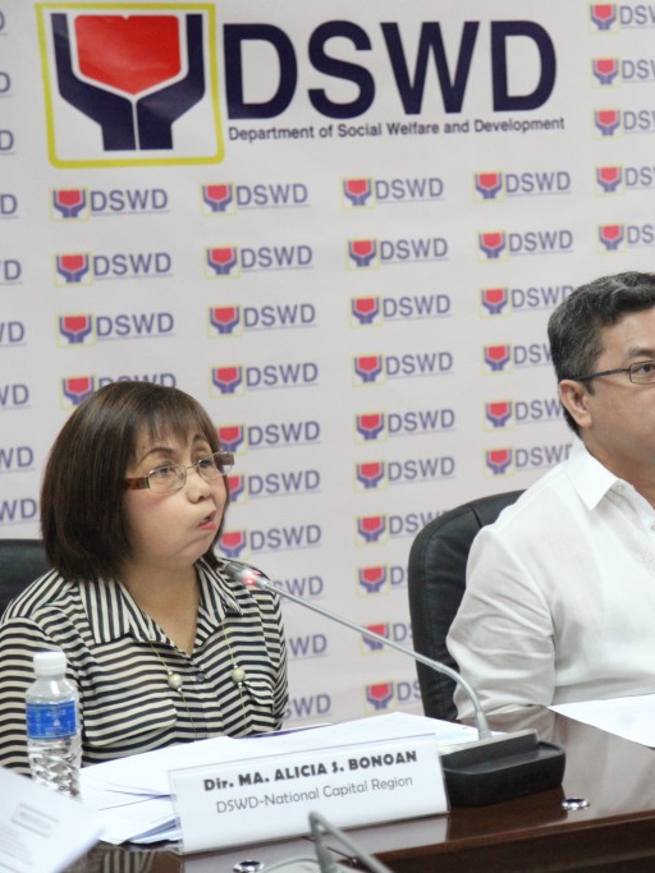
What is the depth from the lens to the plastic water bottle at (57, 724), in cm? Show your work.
Opposite edges: (50, 650), (57, 791)
True span across the view ≈ 18.7 cm
Span in pixels = √((57 − 50)² + (791 − 650)²) = 141 px
Focal length ≈ 3330 px
Depth = focal length × true span ÷ span in pixels = 3330 × 18.7 ÷ 141 = 441.6 cm
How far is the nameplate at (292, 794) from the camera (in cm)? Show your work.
Opposite edges: (176, 812), (442, 773)
True span across the view ≈ 34.6 cm
Span in pixels = √((442 − 176)² + (812 − 773)²) = 269 px
Depth = focal length × true span ÷ span in pixels = 3330 × 34.6 ÷ 269 = 428.3 cm
